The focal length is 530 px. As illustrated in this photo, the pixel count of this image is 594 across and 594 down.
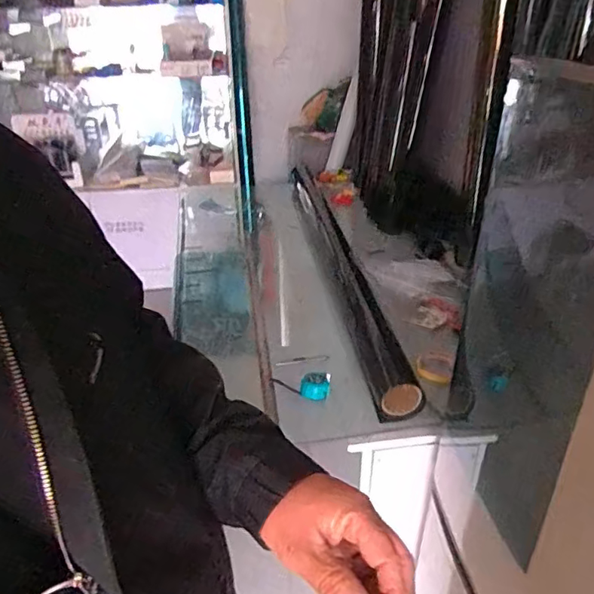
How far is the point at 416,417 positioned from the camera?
1151mm

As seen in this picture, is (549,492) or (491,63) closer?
(549,492)

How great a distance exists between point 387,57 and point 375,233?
91.1 cm

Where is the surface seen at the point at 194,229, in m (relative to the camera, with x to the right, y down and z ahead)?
(-0.523, -0.343, 2.704)

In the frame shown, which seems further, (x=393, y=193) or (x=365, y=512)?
(x=393, y=193)

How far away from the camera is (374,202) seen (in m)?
2.329

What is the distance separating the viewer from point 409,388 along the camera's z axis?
1.064 meters

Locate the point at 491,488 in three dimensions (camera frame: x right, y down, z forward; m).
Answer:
(0.376, 0.370, 1.027)

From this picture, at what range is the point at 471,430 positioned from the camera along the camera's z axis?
1108 mm

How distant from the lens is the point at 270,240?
7.988 ft

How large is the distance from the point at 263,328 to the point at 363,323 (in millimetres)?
862

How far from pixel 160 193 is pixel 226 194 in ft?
1.136

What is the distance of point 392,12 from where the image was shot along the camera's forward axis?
2362 millimetres

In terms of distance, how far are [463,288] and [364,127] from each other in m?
1.323

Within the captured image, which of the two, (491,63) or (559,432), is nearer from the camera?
(559,432)

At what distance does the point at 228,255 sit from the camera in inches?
95.95

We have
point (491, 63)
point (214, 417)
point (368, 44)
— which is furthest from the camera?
point (368, 44)

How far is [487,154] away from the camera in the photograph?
2.055 m

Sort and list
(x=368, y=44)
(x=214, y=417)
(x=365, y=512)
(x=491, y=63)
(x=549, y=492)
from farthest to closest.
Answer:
(x=368, y=44)
(x=491, y=63)
(x=549, y=492)
(x=214, y=417)
(x=365, y=512)

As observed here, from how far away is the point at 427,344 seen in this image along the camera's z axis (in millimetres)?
1396

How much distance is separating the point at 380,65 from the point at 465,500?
80.78 inches

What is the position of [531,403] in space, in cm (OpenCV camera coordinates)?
(52.1, 23.7, 118.4)

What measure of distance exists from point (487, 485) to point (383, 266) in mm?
787
